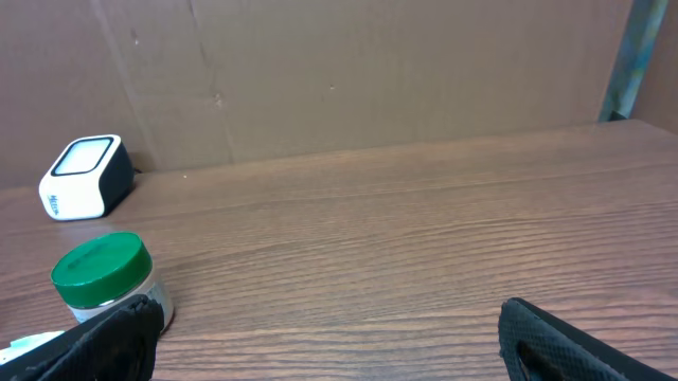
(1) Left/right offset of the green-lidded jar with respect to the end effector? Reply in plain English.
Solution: Close to 17.6 centimetres to the left.
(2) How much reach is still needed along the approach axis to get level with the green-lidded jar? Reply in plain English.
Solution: Still 13.5 centimetres.
